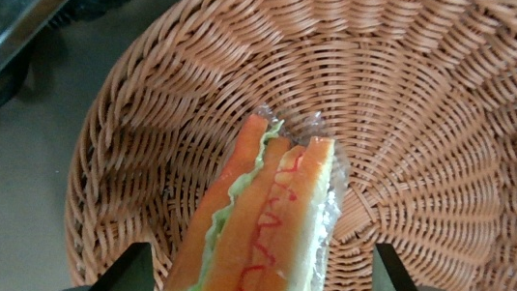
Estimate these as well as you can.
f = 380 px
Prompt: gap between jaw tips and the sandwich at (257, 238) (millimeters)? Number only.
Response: 27

